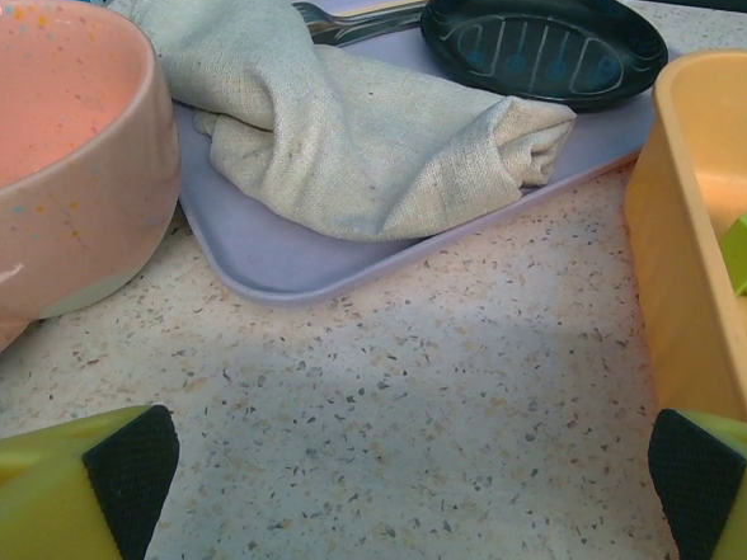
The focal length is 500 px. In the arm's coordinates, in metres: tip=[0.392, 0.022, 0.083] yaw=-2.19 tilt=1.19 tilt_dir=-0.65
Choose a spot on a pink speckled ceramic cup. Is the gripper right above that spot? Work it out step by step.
Pink speckled ceramic cup: at (81, 78)
Where the gripper would land: (394, 525)
Gap right in the image ≈ -0.127 m
Gap up in the image ≈ 0.137 m
Image right, in the arm's axes = (cos(yaw), sin(yaw)) = (cos(-2.19), sin(-2.19)) = (-0.580, -0.814)
Image up, in the arm's axes = (-sin(yaw), cos(yaw)) = (0.814, -0.580)
Move = gap right × image right + gap up × image up = -0.127 × (-0.580, -0.814) + 0.137 × (0.814, -0.580) = (0.185, 0.024) m
Goal = tip + move = (0.392, 0.022) + (0.185, 0.024) = (0.577, 0.046) m
Distance to move = √(0.185² + 0.024²) = 0.187 m
Lined up (within 0.02 m)? 0.187 ≥ 0.02, so no
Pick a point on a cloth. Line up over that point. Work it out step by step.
Cloth: at (358, 147)
Where the gripper would land: (394, 525)
Gap right in the image ≈ -0.021 m
Gap up in the image ≈ 0.146 m
Image right, in the arm's axes = (cos(yaw), sin(yaw)) = (cos(-2.19), sin(-2.19)) = (-0.580, -0.814)
Image up, in the arm's axes = (-sin(yaw), cos(yaw)) = (0.814, -0.580)
Move = gap right × image right + gap up × image up = -0.021 × (-0.580, -0.814) + 0.146 × (0.814, -0.580) = (0.131, -0.068) m
Goal = tip + move = (0.392, 0.022) + (0.131, -0.068) = (0.523, -0.046) m
Distance to move = √(0.131² + (-0.068)²) = 0.148 m
Lined up before moving (within 0.02 m)? 0.148 ≥ 0.02, so no
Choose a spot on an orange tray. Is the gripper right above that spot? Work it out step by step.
Orange tray: at (726, 153)
Where the gripper would land: (394, 525)
Gap right in the image ≈ 0.154 m
Gap up in the image ≈ 0.159 m
Image right, in the arm's axes = (cos(yaw), sin(yaw)) = (cos(-2.19), sin(-2.19)) = (-0.580, -0.814)
Image up, in the arm's axes = (-sin(yaw), cos(yaw)) = (0.814, -0.580)
Move = gap right × image right + gap up × image up = 0.154 × (-0.580, -0.814) + 0.159 × (0.814, -0.580) = (0.040, -0.218) m
Goal = tip + move = (0.392, 0.022) + (0.040, -0.218) = (0.432, -0.196) m
Distance to move = √(0.040² + (-0.218)²) = 0.222 m
Lined up (within 0.02 m)? 0.222 ≥ 0.02, so no
